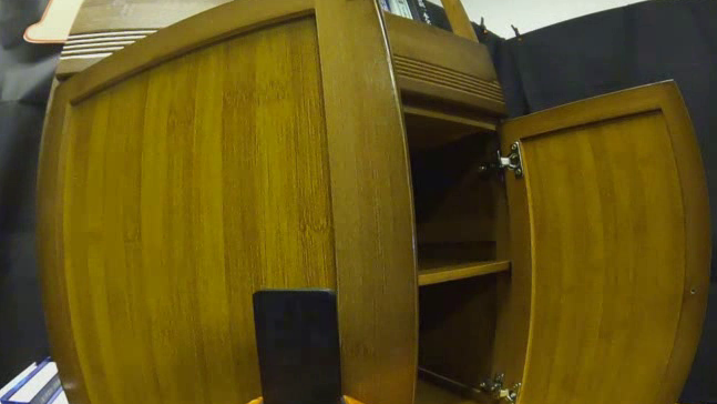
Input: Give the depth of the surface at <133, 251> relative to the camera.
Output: Approximately 167 mm
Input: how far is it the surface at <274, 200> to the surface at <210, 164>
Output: Approximately 42 mm
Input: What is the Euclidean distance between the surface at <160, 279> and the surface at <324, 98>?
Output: Approximately 135 mm
